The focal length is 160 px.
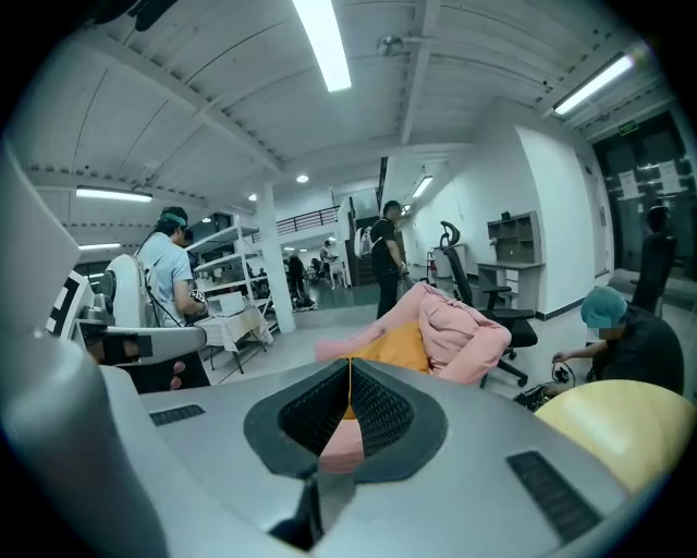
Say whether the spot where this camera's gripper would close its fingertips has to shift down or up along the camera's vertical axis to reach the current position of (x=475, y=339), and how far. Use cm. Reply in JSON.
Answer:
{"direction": "down", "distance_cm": 7.5}

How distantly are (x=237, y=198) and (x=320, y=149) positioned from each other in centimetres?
175.9

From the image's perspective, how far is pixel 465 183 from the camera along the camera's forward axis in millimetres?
2472

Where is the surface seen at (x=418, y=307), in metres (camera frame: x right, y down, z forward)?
(0.306, 0.126, 0.700)

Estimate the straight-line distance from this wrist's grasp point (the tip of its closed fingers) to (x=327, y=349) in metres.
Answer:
0.812

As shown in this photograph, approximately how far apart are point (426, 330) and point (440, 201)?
170.50 inches

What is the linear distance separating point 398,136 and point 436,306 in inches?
106.52

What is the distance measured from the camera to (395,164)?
9.328 feet

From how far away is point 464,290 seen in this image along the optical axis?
0.922 metres

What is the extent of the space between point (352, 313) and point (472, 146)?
135.60 inches

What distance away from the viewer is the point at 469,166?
2.174 meters

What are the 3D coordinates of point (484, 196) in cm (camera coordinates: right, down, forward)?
(218.1, -135.0, 208.4)

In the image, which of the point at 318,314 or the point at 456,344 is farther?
the point at 318,314

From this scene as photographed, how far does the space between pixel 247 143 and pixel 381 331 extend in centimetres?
249.1

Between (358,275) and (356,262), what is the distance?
1.197 ft

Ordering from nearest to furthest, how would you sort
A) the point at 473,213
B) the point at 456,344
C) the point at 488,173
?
the point at 456,344 < the point at 488,173 < the point at 473,213

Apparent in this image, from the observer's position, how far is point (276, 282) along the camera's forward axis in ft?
8.548

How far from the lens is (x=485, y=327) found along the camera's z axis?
0.302 meters

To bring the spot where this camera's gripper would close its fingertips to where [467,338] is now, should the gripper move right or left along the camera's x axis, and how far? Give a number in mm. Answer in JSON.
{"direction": "right", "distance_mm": 295}

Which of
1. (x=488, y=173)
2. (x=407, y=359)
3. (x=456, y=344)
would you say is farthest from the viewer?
(x=488, y=173)

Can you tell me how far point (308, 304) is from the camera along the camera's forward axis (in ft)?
9.466

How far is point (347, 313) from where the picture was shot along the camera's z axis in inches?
102.29

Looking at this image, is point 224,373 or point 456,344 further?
point 224,373

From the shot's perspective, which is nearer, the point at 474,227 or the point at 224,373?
the point at 224,373

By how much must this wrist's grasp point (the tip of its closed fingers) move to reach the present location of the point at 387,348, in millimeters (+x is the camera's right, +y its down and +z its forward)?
(138, 190, 446)

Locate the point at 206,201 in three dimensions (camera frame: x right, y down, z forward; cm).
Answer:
(-296.9, -162.7, 258.7)

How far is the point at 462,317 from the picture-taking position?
0.401m
